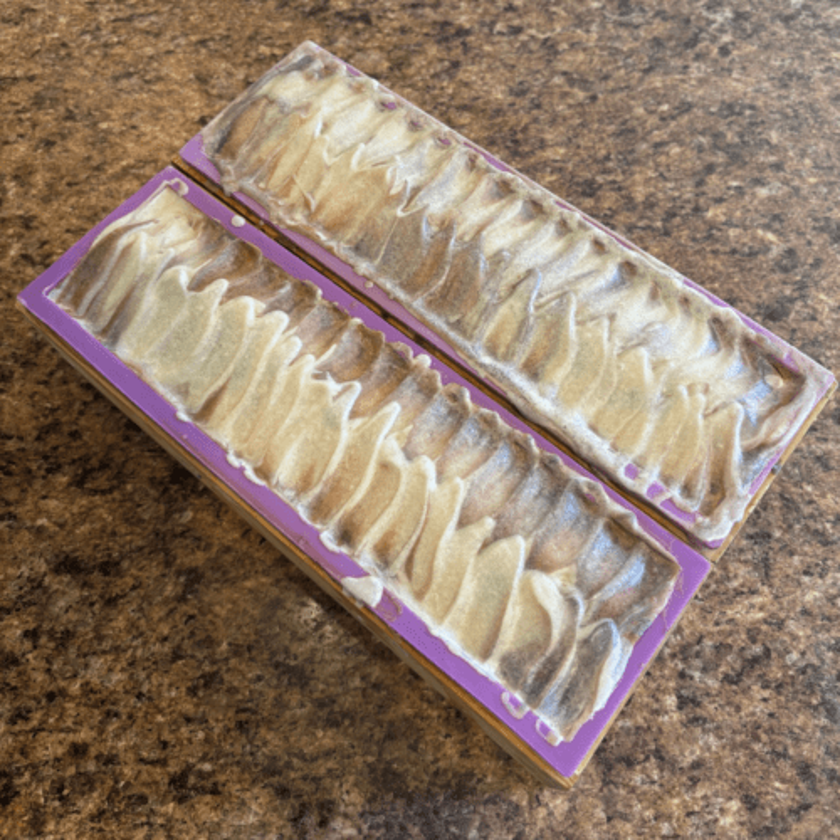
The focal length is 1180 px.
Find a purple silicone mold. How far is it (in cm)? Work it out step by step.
Position in the image: (306, 531)
Opposite edges: (84, 239), (624, 698)
Size in pixels = sqrt((624 - 84)**2 + (698 - 239)**2) = 709 px
Actual size ~ 24.6 cm
Distance = focal length * actual size / size in pixels = 1180 * 24.6 / 709 = 40.9 cm
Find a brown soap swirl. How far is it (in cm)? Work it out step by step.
Position in the image: (521, 286)
Opposite edges: (249, 94), (768, 462)
Size in pixels = sqrt((768 - 249)**2 + (462 - 94)**2) = 636 px
Actual size ~ 23.9 cm
Distance = focal length * actual size / size in pixels = 1180 * 23.9 / 636 = 44.3 cm
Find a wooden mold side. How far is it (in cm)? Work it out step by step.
Position in the image: (335, 590)
Opposite edges: (22, 308), (577, 777)
Size in pixels = sqrt((577 - 22)**2 + (777 - 308)**2) = 727 px
Actual size ~ 24.7 cm
Distance = focal length * actual size / size in pixels = 1180 * 24.7 / 727 = 40.1 cm
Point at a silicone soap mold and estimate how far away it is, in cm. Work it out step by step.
Position in the image: (373, 467)
Opposite edges: (91, 236), (635, 679)
Size in pixels = sqrt((635 - 91)**2 + (679 - 236)**2) = 702 px
Actual size ~ 24.8 cm
Distance = focal length * actual size / size in pixels = 1180 * 24.8 / 702 = 41.7 cm
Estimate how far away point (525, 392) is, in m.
0.43
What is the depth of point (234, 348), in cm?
43.4
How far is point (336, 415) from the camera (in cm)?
42.1
